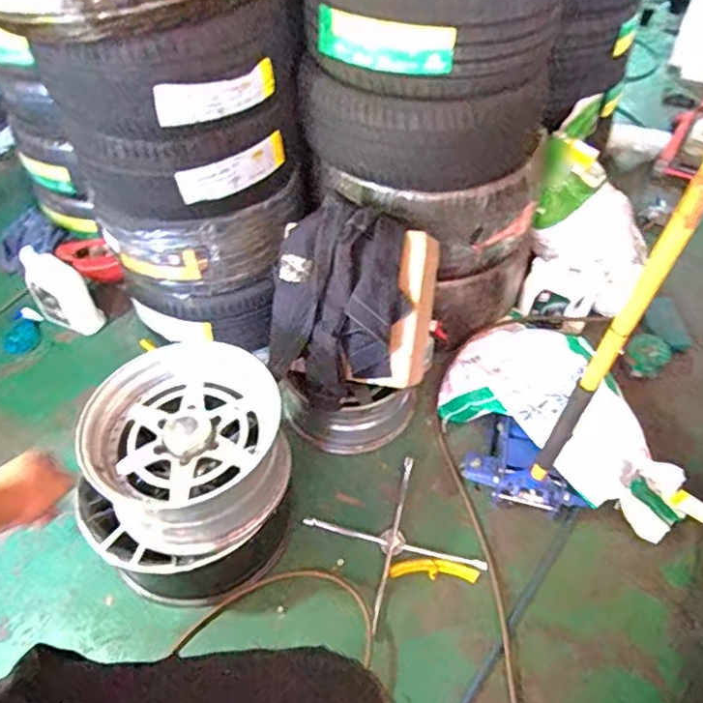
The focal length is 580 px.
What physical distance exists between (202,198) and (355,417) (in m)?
0.74

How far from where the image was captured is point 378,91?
4.474 feet

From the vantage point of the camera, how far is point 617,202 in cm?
178.5

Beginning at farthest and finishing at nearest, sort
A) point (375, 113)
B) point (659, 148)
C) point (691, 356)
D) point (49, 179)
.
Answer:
point (659, 148), point (49, 179), point (691, 356), point (375, 113)

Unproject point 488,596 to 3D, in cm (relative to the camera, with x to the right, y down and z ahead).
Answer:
(34.3, 61.1, 145.0)

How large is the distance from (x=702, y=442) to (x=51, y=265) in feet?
7.34

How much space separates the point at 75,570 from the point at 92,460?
45.7 centimetres

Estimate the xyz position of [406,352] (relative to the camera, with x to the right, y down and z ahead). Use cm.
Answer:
(14.4, 0.3, 152.2)

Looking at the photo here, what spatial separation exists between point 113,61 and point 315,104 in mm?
464

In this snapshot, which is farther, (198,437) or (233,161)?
(233,161)

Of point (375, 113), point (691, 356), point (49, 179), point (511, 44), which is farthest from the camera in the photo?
point (49, 179)

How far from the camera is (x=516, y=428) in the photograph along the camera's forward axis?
159.9 centimetres

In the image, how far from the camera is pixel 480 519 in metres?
1.57

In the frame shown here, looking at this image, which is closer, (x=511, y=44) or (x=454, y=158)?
(x=511, y=44)

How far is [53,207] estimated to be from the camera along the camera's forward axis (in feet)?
7.31

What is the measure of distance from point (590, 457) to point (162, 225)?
1.33 m

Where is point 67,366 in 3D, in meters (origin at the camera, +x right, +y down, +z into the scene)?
(-1.031, 0.056, 2.108)

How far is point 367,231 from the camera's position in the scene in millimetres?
1473

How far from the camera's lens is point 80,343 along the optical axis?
2.13 metres

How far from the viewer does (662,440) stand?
79.05 inches

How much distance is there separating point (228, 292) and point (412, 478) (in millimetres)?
791

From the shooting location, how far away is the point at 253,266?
1778mm
